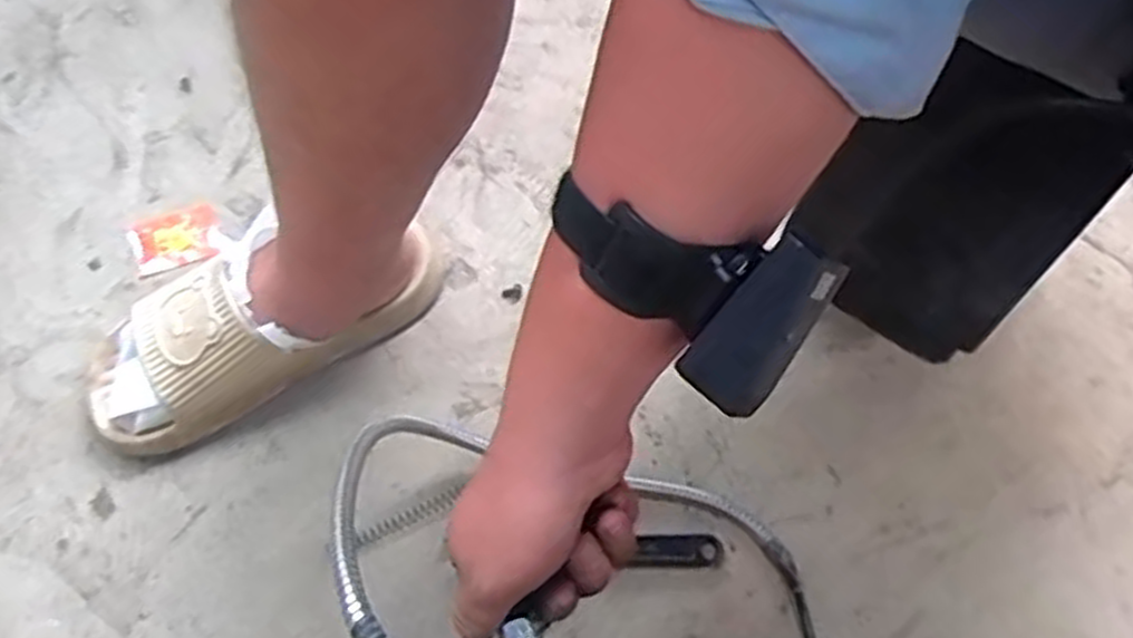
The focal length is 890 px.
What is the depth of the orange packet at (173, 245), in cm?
73.7
